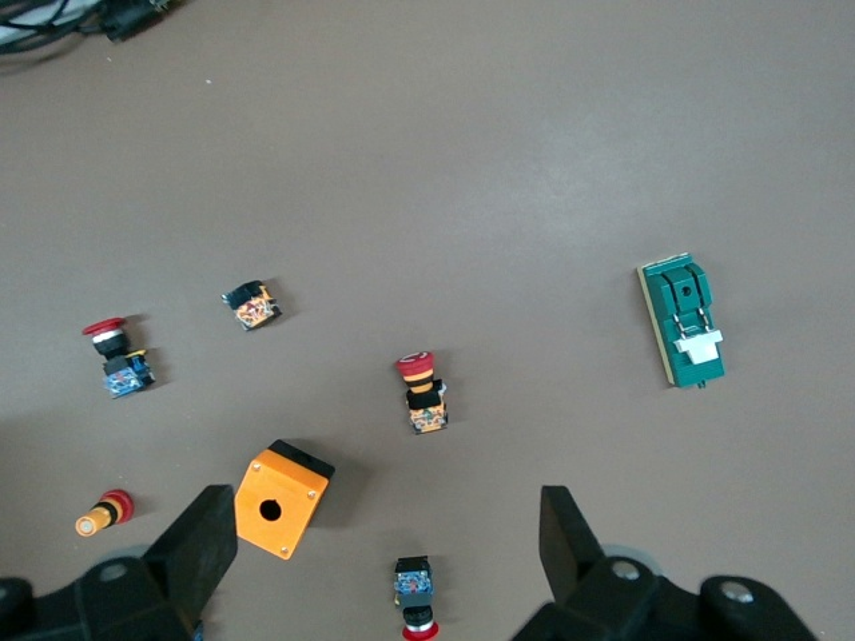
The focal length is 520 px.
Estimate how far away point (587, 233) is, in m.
0.499
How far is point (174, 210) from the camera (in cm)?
52.8
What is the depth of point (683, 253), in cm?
49.4
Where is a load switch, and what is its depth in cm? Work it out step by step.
Pixel: (683, 322)
Endpoints: (667, 258), (703, 386)
Size in pixels = sqrt((703 - 667)**2 + (386 - 258)**2) = 133 px
Physical size ~ 12.4 cm
Distance from the camera = focal length * physical size / size in pixels = 520 * 12.4 / 133 = 48.5 cm
